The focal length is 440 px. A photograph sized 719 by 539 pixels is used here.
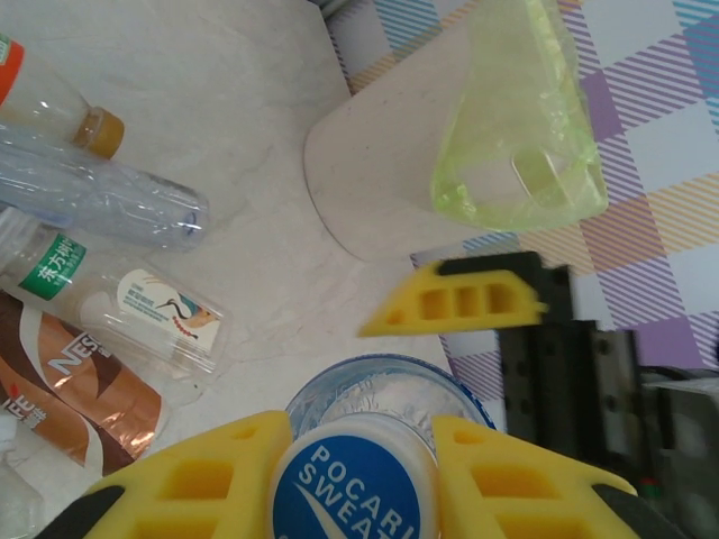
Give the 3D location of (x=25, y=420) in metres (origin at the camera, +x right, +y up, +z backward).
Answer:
(-0.182, -0.083, -0.242)

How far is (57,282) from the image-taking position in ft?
0.873

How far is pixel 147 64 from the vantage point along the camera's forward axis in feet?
1.362

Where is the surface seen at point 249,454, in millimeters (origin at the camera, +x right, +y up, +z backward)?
(-17, -30, -72)

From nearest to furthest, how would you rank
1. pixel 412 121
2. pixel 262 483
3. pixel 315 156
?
pixel 262 483 < pixel 412 121 < pixel 315 156

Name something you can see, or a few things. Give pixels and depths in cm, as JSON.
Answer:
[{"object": "brown-labelled bottle", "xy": [69, 399], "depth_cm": 24.2}]

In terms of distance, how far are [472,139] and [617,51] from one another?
0.314 metres

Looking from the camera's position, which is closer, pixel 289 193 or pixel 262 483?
pixel 262 483

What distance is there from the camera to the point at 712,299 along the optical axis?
0.570 meters

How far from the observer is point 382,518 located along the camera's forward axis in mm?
66

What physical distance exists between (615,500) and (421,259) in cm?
71.6

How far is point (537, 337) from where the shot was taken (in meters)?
0.186

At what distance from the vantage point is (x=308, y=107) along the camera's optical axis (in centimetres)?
61.4

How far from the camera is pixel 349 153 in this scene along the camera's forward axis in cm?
51.4

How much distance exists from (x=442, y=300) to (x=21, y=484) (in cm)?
26.4

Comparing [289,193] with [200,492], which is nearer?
[200,492]

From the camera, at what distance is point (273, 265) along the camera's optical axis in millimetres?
476

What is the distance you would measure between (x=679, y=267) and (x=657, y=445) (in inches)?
21.30
